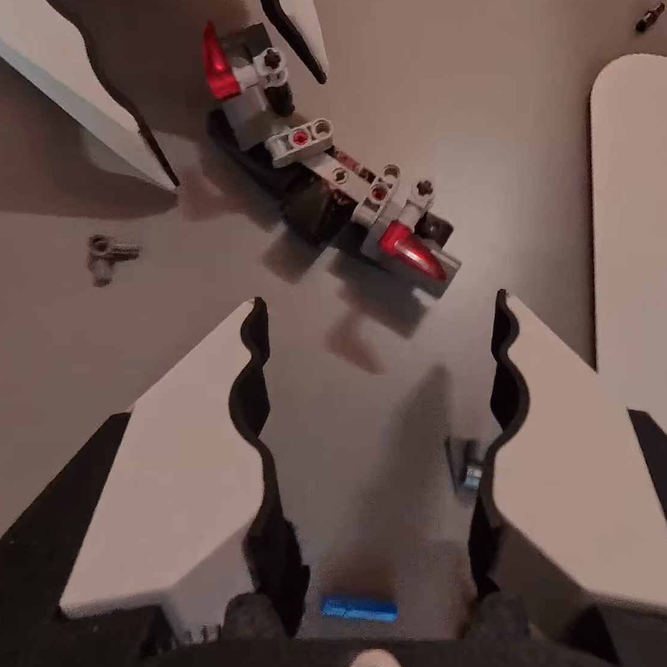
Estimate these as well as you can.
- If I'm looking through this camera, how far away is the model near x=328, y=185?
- 6in
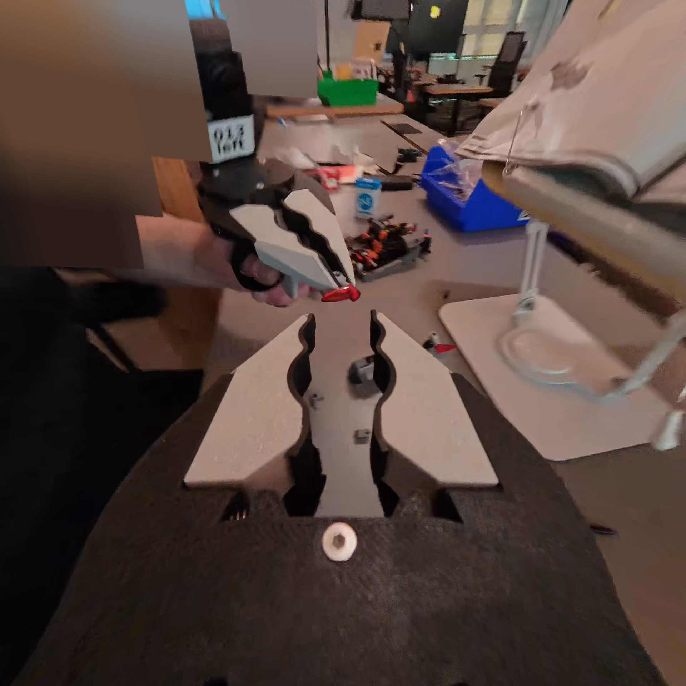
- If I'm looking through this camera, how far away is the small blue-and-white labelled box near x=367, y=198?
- 23in
